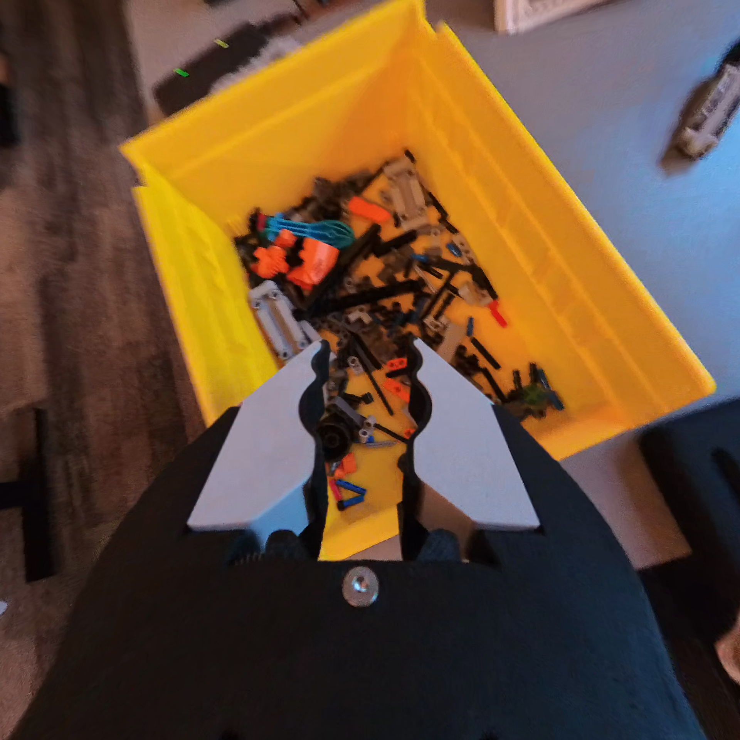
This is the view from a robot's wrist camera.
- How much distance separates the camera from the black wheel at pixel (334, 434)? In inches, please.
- 9.1 in.
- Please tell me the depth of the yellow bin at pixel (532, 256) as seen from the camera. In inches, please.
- 7.6 in.
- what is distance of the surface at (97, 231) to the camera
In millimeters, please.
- 1250 mm.
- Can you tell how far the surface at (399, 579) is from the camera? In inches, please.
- 2.0 in.
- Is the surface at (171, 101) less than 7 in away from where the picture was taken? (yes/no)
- No.
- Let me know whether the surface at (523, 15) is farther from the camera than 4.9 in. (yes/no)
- Yes.
